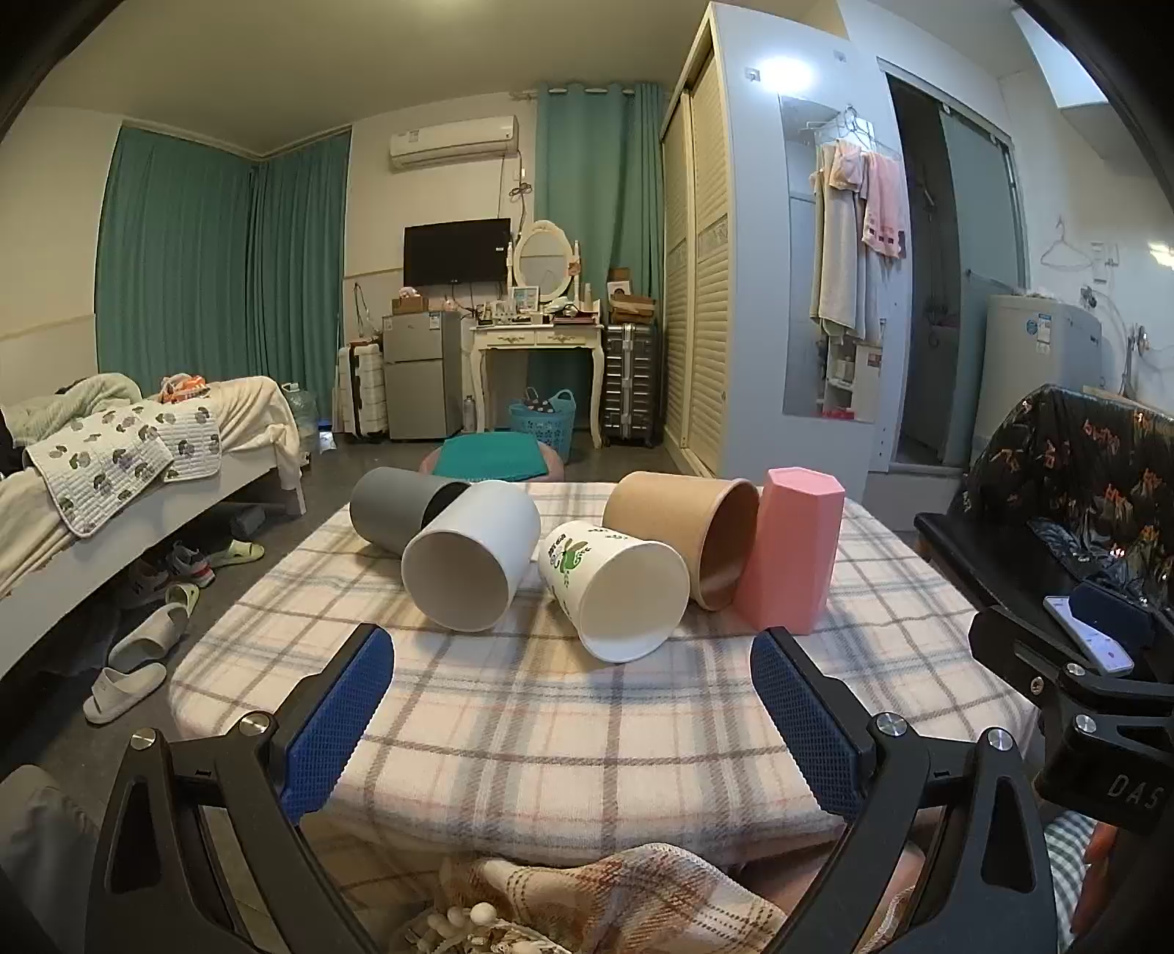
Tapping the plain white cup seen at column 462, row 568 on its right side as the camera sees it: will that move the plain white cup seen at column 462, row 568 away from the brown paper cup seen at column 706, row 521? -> yes
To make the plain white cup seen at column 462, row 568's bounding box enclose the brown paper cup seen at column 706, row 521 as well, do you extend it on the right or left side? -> right
